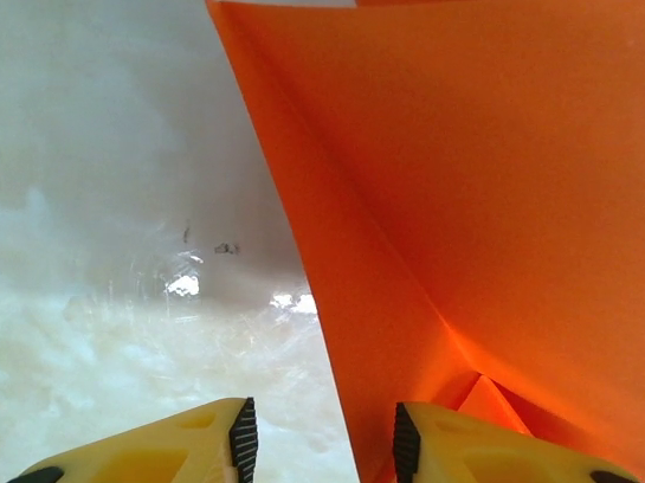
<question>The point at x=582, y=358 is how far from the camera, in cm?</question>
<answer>I'd say 12.2 cm.</answer>
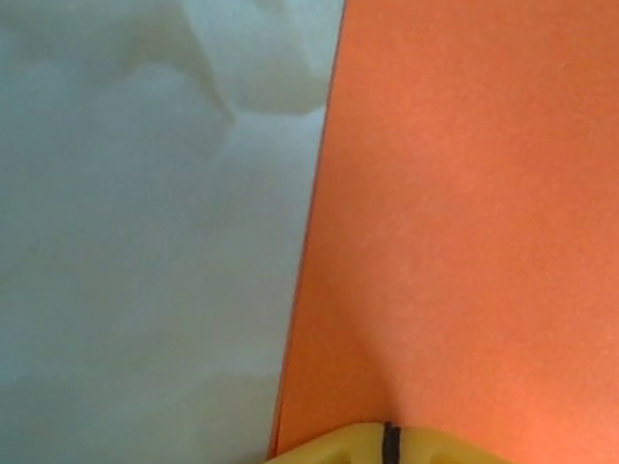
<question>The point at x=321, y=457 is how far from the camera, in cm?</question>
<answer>I'd say 8.2 cm.</answer>
